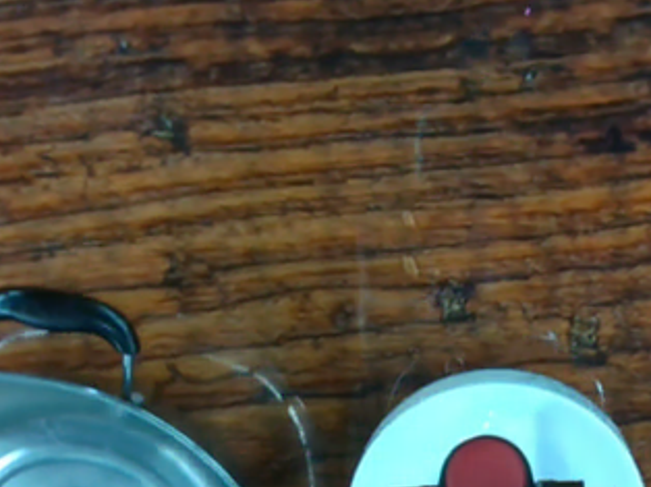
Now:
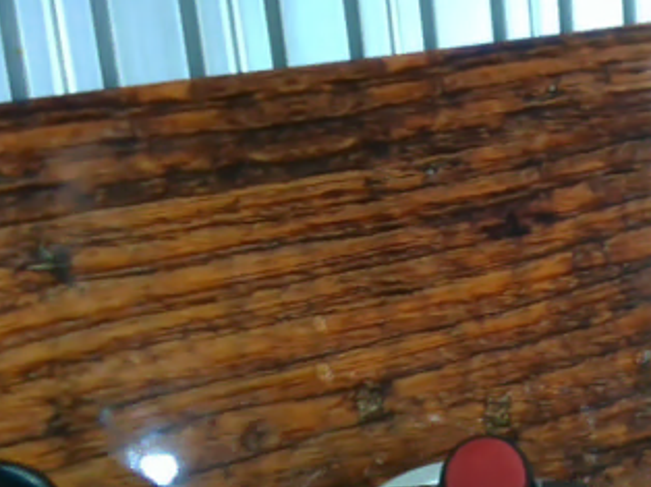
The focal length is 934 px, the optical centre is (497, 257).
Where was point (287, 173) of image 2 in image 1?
[384, 66]
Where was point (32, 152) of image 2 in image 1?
[156, 28]
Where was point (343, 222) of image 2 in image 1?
[435, 120]
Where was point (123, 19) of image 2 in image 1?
out of view
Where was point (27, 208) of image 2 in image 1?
[152, 79]
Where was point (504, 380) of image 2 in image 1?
[594, 300]
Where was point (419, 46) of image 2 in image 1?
out of view
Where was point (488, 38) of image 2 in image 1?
out of view
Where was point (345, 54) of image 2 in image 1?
out of view
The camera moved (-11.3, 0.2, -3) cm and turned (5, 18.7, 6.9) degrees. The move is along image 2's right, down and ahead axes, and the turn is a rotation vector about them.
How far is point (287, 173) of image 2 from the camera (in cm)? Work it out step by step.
Same point in image 1: (384, 66)
Lens distortion: small
With the camera's turn undone = (384, 66) rotated by (-5, -18.7, -6.9) degrees = (34, 171)
Shift in x = 34 - 287 = -253 px
Pixels from centre = 34 - 497 = -463 px
Depth = (focal length * move right - pixels from centre * move ahead) / shift = (934 * (-11.3) - (-463) * (-3)) / (-253) = (-10554.2 - 1389) / (-253) = -11943.2 / (-253) = 47.2 cm
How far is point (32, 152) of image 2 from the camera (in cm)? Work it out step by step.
Same point in image 1: (156, 28)
Lens distortion: small
With the camera's turn undone = (156, 28) rotated by (-5, -18.7, -6.9) degrees = (-269, 146)
Shift in x = -269 - 32 = -301 px
Pixels from centre = -269 - 497 = -766 px
Depth = (focal length * move right - pixels from centre * move ahead) / shift = (934 * (-11.3) - (-766) * (-3)) / (-301) = (-10554.2 - 2298) / (-301) = -12852.2 / (-301) = 42.7 cm
